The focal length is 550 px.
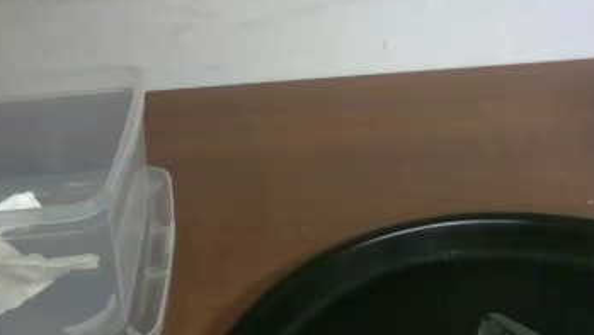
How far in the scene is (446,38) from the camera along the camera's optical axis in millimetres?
609

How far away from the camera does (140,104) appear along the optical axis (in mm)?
328

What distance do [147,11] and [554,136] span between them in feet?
1.268

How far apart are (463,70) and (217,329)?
41.1 cm

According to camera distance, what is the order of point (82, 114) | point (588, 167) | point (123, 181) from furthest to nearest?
point (588, 167)
point (82, 114)
point (123, 181)

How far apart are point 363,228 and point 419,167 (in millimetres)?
90

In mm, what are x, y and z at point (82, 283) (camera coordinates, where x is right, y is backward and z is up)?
(-122, -301, -66)

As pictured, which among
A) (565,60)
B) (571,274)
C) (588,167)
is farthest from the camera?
(565,60)

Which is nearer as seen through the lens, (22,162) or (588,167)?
(22,162)

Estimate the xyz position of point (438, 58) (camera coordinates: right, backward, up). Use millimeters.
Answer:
(148, -621, 118)

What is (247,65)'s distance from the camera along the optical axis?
589mm

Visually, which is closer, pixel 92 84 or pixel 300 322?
pixel 300 322

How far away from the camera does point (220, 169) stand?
45.6 cm

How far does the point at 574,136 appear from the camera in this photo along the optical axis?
0.489 metres

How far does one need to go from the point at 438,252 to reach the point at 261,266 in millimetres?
110

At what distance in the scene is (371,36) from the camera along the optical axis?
595 millimetres

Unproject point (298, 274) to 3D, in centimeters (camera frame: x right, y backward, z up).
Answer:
(0.0, -33.6, -6.4)

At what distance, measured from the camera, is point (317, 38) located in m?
0.586

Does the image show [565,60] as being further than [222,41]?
Yes

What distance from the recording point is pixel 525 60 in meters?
0.637

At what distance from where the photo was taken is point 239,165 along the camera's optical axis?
461 millimetres

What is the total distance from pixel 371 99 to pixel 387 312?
0.908ft

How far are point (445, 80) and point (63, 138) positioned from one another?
0.381 meters
